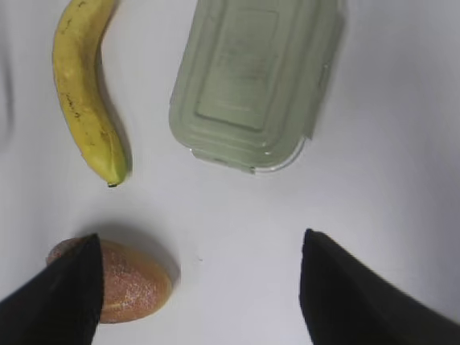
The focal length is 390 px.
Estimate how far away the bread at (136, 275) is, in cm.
30.0
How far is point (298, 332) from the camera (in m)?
0.312
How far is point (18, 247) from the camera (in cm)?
41.4
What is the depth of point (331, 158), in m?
0.315
